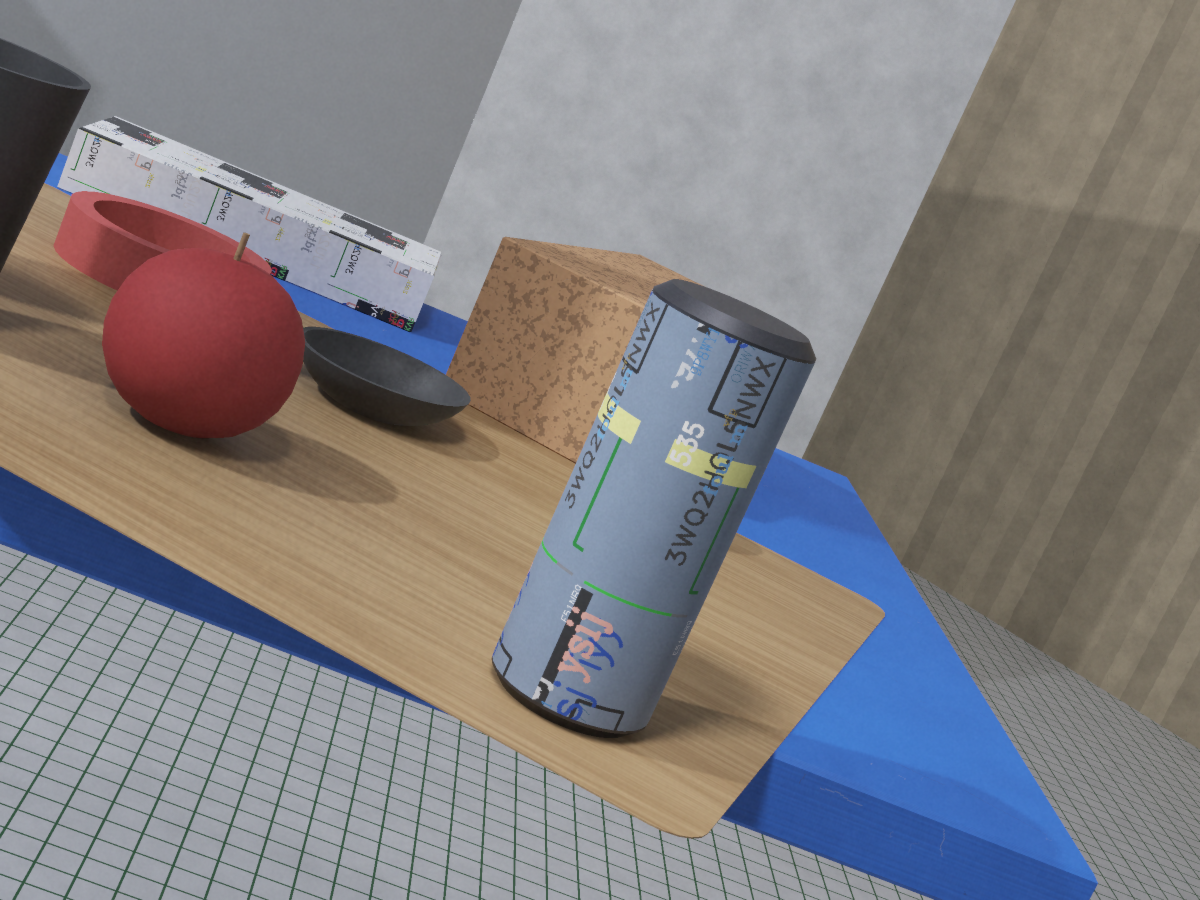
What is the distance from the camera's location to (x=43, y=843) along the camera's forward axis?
5.849ft

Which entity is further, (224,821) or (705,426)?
(224,821)

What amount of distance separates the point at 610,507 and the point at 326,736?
5.874 ft

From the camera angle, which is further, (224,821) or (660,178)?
(660,178)

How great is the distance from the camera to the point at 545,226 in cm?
265.2

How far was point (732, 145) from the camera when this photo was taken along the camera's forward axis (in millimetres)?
2632

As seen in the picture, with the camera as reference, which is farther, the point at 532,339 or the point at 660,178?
the point at 660,178

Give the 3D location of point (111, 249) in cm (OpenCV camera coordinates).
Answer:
(-21.7, -8.9, 81.9)

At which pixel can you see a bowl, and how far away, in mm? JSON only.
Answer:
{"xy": [384, 373], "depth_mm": 840}

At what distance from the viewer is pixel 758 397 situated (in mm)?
531

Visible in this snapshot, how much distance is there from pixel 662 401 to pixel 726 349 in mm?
24

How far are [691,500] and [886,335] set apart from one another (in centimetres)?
412.2

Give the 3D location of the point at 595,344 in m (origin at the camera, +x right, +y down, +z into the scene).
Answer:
(-0.002, -0.049, 0.864)

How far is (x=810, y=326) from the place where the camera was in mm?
2703

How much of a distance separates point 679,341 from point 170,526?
17.3 cm

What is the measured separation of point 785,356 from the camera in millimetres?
529

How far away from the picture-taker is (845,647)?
767 mm

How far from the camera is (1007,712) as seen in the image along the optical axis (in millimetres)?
3645
